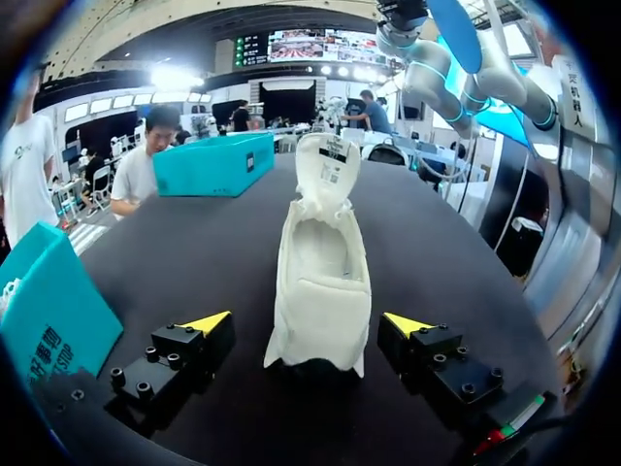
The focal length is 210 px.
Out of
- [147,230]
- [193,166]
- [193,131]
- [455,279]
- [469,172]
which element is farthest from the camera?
[193,131]

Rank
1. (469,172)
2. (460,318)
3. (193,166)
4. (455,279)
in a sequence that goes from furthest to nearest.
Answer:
(469,172)
(193,166)
(455,279)
(460,318)

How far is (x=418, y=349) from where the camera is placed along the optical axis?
6.4 centimetres

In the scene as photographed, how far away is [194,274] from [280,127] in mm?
4450

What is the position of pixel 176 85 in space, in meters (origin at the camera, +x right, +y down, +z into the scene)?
(-4.084, -4.694, 4.004)

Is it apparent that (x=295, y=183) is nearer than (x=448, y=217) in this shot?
No

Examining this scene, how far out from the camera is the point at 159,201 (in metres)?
0.488

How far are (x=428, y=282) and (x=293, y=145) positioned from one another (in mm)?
2621

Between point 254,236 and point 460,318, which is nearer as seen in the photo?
point 460,318

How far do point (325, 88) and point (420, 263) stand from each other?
262.86 inches

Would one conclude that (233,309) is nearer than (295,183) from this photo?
Yes

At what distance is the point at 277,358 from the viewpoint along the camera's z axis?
6.36 inches

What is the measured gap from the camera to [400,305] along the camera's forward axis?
0.763 ft

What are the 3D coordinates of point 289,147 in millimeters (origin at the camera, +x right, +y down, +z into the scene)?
(-245, -1185, 2491)

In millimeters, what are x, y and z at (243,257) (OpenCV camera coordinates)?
(-100, 30, 301)

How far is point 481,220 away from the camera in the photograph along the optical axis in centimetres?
147.1

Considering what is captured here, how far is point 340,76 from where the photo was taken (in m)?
4.821

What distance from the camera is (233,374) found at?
0.504ft

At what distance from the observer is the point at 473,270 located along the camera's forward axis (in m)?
0.285

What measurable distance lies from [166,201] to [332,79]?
21.688 ft

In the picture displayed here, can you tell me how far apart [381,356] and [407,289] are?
0.112m

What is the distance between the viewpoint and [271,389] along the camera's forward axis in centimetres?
14.5

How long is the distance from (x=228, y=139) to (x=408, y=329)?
0.896 m
